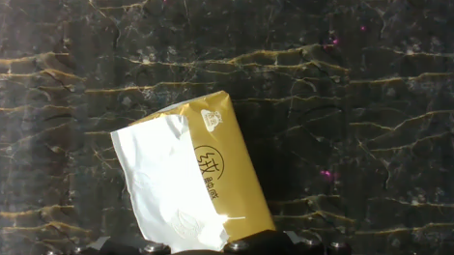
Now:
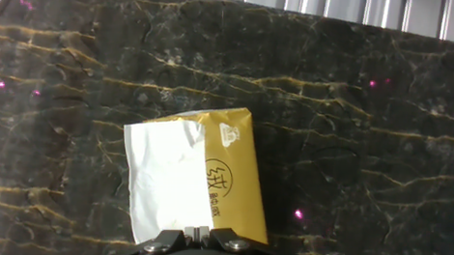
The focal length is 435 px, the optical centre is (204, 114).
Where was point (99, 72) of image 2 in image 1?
[80, 86]
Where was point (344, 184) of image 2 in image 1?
[336, 140]
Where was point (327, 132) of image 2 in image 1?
[309, 95]
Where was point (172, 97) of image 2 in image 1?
[154, 94]
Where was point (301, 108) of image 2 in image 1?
[280, 77]
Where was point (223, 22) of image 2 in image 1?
[187, 11]
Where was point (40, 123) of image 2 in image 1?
[36, 146]
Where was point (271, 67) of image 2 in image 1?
[243, 44]
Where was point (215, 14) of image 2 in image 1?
[178, 6]
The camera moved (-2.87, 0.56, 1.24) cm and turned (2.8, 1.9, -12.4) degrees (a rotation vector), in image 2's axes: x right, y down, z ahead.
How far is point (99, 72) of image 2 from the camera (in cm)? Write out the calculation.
In image 1: (80, 86)
Lens distortion: small
Without the rotation = (80, 86) rotated by (-2.8, -1.9, 12.4) degrees = (72, 79)
Shift in x = 72 − 99 = -27 px
Pixels from centre = 72 − 204 = -132 px
Depth = (focal length × move right − pixels from centre × move ahead) / shift = (435 × (-2.87) − (-132) × 1.24) / (-27) = (-1248.45 − (-163.68)) / (-27) = -1084.77 / (-27) = 40.2 cm
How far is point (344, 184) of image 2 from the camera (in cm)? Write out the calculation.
In image 1: (336, 140)
Lens distortion: small
Without the rotation = (336, 140) rotated by (-2.8, -1.9, 12.4) degrees = (310, 187)
Shift in x = 310 − 344 = -34 px
Pixels from centre = 310 − 204 = 106 px
Depth = (focal length × move right − pixels from centre × move ahead) / shift = (435 × (-2.87) − 106 × 1.24) / (-34) = (-1248.45 − 131.44) / (-34) = -1379.89 / (-34) = 40.6 cm
